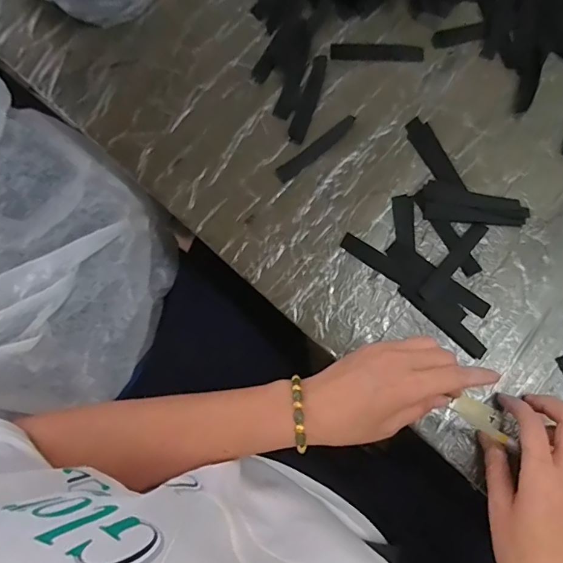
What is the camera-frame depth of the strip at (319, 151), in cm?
43.1
